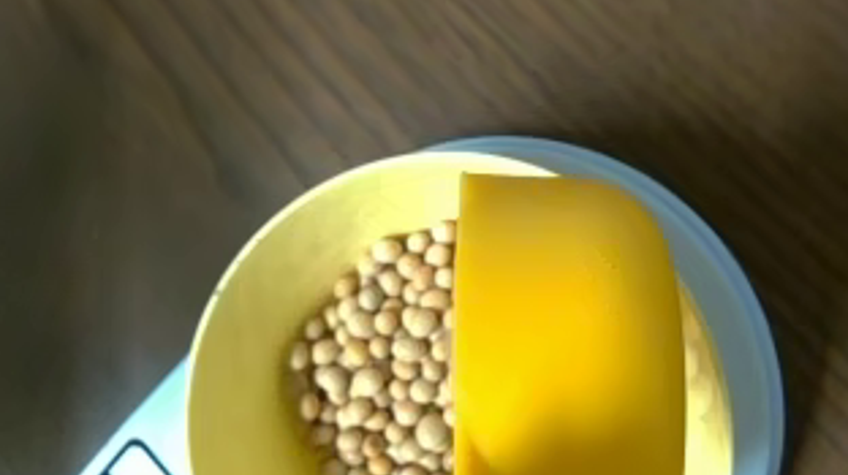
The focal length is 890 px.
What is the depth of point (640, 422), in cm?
11.6
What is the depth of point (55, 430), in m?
0.30
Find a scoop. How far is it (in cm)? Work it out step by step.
Pixel: (569, 400)
Endpoints: (455, 384), (683, 384)
Size in the image = 683 - 455 = 228 px
Real size ~ 3.1 cm
Distance from the camera = focal length * real size / size in the image = 890 * 3.1 / 228 = 12.1 cm
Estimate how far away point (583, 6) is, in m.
0.26
